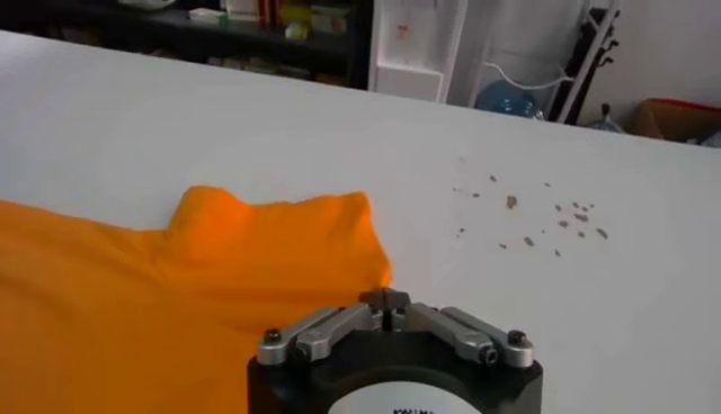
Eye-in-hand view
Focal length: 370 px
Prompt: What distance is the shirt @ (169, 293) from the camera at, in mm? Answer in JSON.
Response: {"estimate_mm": 229}

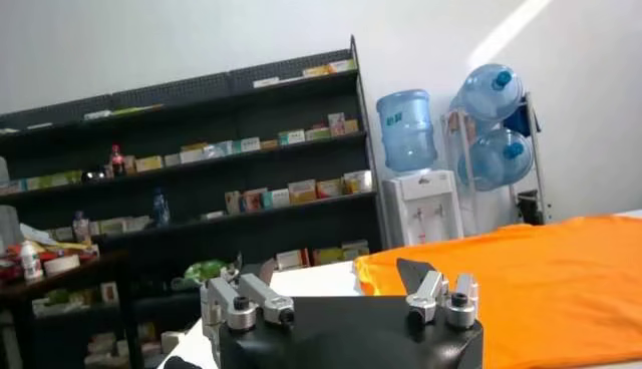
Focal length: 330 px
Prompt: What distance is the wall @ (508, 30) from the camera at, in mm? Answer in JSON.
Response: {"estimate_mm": 1859}

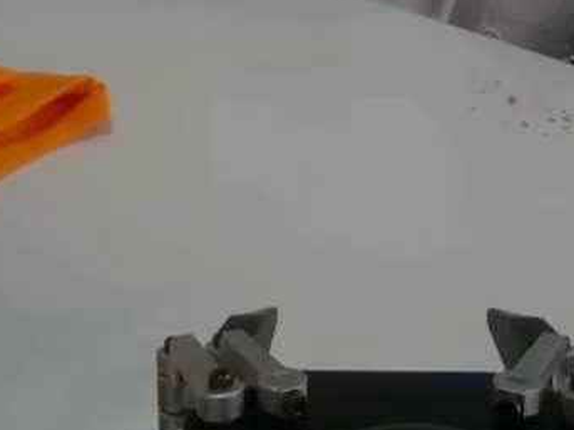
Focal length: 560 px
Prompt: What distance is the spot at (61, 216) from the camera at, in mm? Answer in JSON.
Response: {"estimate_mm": 312}

